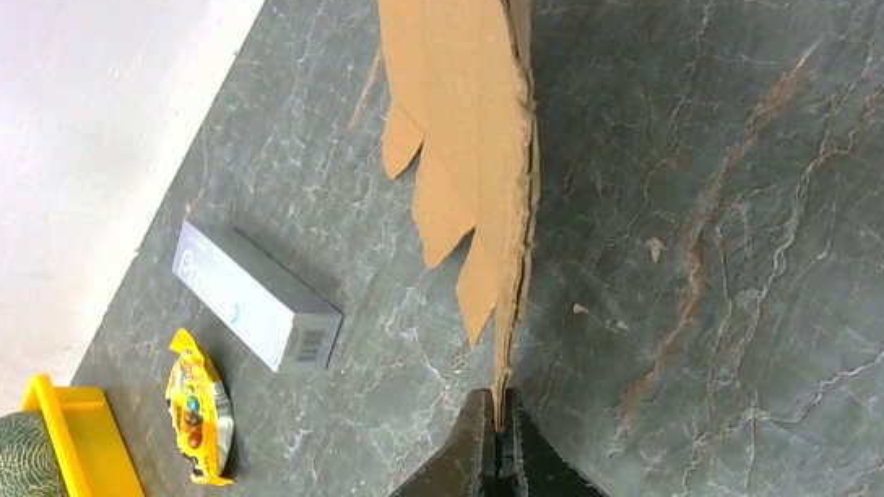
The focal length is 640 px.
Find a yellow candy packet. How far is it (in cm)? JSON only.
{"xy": [197, 400], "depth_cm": 49.7}
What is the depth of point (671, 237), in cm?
28.2
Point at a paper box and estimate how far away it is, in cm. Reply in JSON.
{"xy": [255, 296], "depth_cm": 41.8}
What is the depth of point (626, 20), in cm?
29.9
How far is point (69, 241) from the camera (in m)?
0.615
